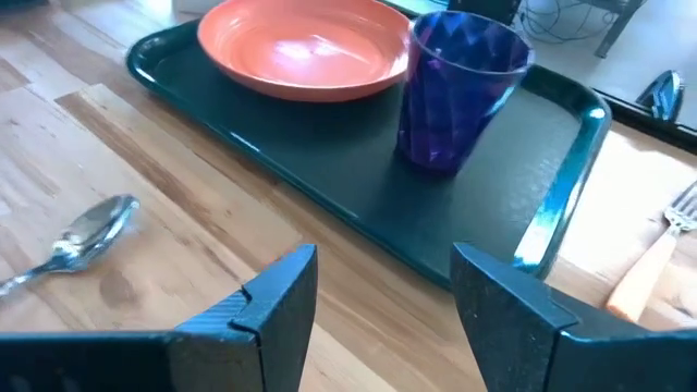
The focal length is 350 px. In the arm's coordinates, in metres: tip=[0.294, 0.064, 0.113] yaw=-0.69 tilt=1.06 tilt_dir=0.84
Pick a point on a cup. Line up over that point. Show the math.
Cup: pixel (457, 88)
Where the gripper would land: (353, 369)
Error right in the image ≈ 0.066 m
Error up in the image ≈ 0.166 m
Image right, in the arm's axes = (cos(yaw), sin(yaw)) = (cos(-0.69), sin(-0.69)) = (0.771, -0.637)
Image up, in the arm's axes = (-sin(yaw), cos(yaw)) = (0.637, 0.771)
Move = error right × image right + error up × image up = 0.066 × (0.771, -0.637) + 0.166 × (0.637, 0.771) = (0.157, 0.086) m
Goal = tip + move = (0.294, 0.064) + (0.157, 0.086) = (0.451, 0.150) m
Distance to move = √(0.157² + 0.086²) = 0.179 m
Lined up before moving (within 0.02 m)? 0.179 ≥ 0.02, so no
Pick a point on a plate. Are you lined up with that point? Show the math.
Plate: pixel (305, 49)
Where the gripper would land: (353, 369)
Error right in the image ≈ -0.062 m
Error up in the image ≈ 0.352 m
Image right, in the arm's axes = (cos(yaw), sin(yaw)) = (cos(-0.69), sin(-0.69)) = (0.771, -0.637)
Image up, in the arm's axes = (-sin(yaw), cos(yaw)) = (0.637, 0.771)
Move = error right × image right + error up × image up = -0.062 × (0.771, -0.637) + 0.352 × (0.637, 0.771) = (0.176, 0.311) m
Goal = tip + move = (0.294, 0.064) + (0.176, 0.311) = (0.470, 0.375) m
Distance to move = √(0.176² + 0.311²) = 0.357 m
Lined up (within 0.02 m)? 0.357 ≥ 0.02, so no
